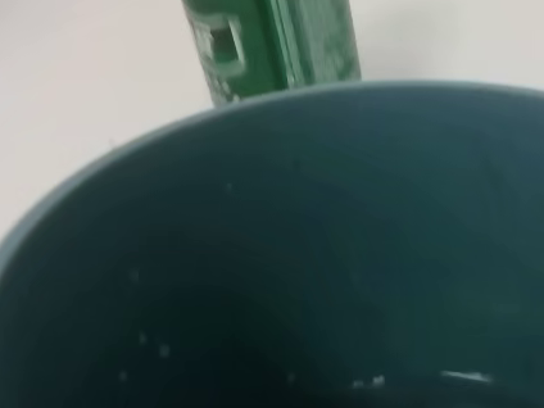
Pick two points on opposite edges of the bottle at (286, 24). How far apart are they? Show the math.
Actual size ≈ 5.7 cm
Edge pixels: (195, 42), (349, 13)
Size in the image = √((349 - 195)² + (42 - 13)²) = 157 px
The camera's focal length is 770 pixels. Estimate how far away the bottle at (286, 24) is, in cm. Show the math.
Depth = focal length × actual size / size in the image = 770 × 5.7 / 157 = 28.0 cm
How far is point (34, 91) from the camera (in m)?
0.382
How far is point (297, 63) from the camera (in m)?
0.277
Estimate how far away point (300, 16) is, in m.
0.268
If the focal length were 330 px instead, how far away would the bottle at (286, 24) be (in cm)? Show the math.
Depth = focal length × actual size / size in the image = 330 × 5.7 / 157 = 12.0 cm
